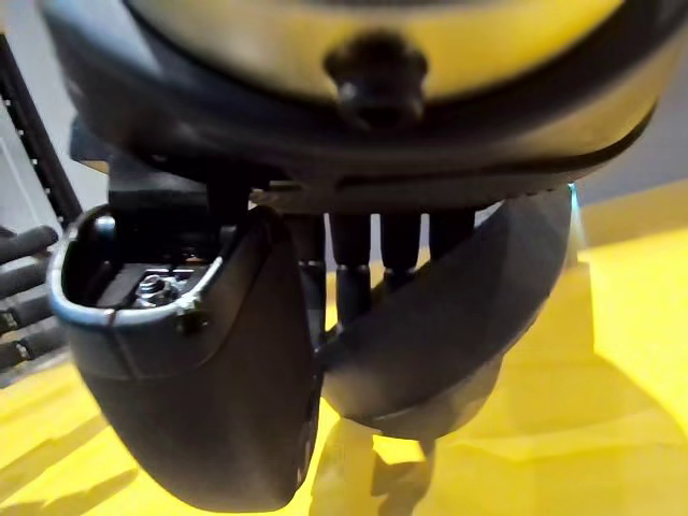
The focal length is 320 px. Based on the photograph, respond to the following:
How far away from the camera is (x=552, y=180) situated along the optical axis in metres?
0.066

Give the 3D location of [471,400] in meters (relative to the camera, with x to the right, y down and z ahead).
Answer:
(0.046, 0.051, 0.122)

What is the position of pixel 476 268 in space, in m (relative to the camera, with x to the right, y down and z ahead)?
(0.040, 0.001, 0.101)

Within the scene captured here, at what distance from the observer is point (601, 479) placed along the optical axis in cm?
9.6

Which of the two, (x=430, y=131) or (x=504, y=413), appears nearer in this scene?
(x=430, y=131)

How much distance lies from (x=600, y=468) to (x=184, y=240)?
13.5 cm

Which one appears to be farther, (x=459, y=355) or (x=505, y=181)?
(x=459, y=355)

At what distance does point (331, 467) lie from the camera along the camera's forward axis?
0.132 meters

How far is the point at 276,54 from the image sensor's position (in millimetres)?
45

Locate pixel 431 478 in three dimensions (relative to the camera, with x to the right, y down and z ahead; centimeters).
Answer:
(2.9, 7.6, 11.5)

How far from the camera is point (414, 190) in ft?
0.228

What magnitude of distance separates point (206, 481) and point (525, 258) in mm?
104

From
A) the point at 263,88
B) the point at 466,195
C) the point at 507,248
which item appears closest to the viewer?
the point at 263,88

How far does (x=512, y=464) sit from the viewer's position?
0.111 metres

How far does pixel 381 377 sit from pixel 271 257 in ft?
0.220

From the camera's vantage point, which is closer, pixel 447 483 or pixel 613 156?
pixel 613 156

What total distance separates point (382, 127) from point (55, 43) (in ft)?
0.165

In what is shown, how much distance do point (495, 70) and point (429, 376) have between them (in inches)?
3.51

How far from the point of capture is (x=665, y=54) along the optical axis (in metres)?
0.048

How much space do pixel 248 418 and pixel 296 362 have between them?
0.052 feet

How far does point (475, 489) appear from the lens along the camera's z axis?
107mm

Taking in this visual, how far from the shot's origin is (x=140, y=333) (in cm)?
4.7

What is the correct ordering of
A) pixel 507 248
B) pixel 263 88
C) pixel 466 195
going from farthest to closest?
pixel 507 248
pixel 466 195
pixel 263 88
